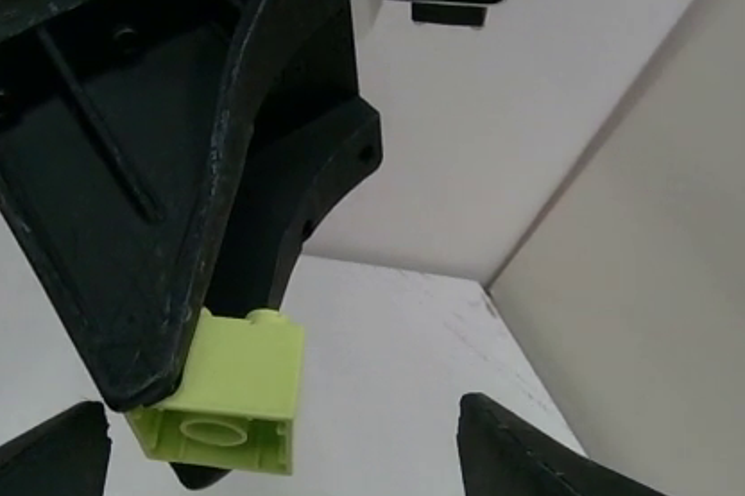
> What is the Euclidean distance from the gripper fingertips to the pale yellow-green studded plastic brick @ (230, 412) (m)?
roughly 0.027 m
